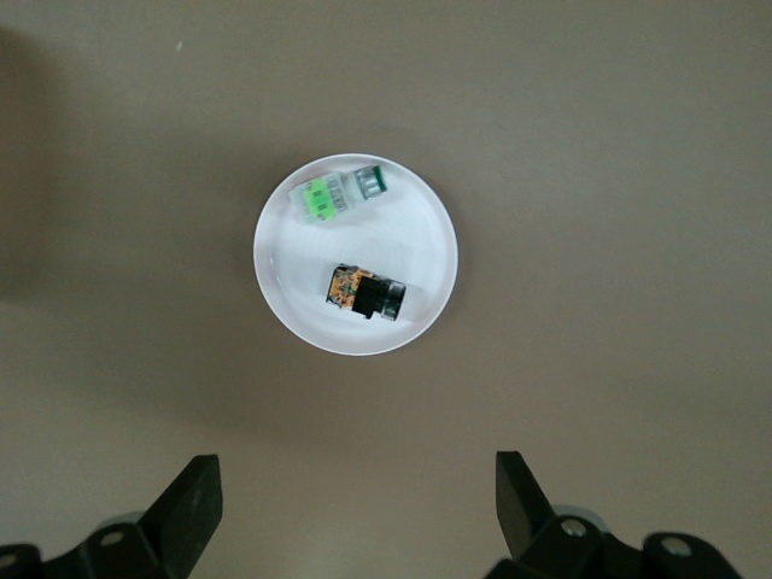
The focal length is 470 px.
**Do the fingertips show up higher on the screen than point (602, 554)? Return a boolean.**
true

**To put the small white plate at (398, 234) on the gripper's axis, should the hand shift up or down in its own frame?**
up

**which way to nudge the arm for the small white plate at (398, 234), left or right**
right

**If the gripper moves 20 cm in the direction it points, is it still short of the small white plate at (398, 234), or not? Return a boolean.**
true

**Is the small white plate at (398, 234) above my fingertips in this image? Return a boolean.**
true

